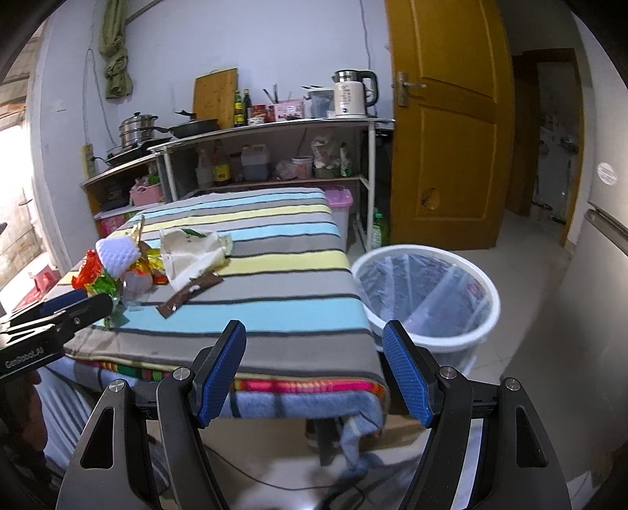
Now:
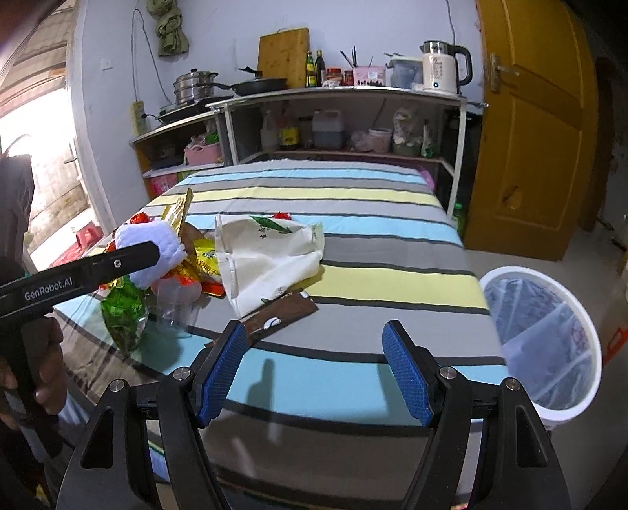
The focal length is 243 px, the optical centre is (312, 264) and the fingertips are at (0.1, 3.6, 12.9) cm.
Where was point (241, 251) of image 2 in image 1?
[176, 252]
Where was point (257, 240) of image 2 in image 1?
[185, 244]
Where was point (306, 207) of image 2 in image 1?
[225, 226]
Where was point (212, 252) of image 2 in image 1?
[159, 256]
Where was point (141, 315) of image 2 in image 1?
[115, 296]
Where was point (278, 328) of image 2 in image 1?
[200, 292]
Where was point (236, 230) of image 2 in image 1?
[173, 238]
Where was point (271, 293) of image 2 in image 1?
[195, 274]
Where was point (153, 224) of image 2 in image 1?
[120, 237]
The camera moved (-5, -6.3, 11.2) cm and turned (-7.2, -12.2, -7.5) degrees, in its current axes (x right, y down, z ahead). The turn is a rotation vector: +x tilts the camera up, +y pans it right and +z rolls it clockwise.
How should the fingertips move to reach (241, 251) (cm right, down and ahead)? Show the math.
Same point in image 1: (176, 252)
Lens distortion: too large to triangulate
Depth ≈ 20.4 cm
Right of the camera = (x - centre x) · depth / focal length = (241 - 312) · 20.4 / 243 = -6.0 cm
Down from the camera = (y - centre y) · depth / focal length = (251 - 264) · 20.4 / 243 = -1.1 cm
Offset = (right, down, depth) - fingertips = (-6.0, -1.1, 20.4) - (0.1, 3.6, 12.9) = (-6.1, -4.7, 7.5) cm
Between the fingers? no
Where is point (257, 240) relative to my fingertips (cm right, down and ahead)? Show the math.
Same point in image 1: (185, 244)
Lens distortion: too large to triangulate
Depth ≈ 20.3 cm
Right of the camera = (x - centre x) · depth / focal length = (257 - 312) · 20.3 / 243 = -4.6 cm
Down from the camera = (y - centre y) · depth / focal length = (240 - 264) · 20.3 / 243 = -2.0 cm
Offset = (right, down, depth) - fingertips = (-4.6, -2.0, 20.3) - (0.1, 3.6, 12.9) = (-4.7, -5.6, 7.4) cm
Between the fingers? no
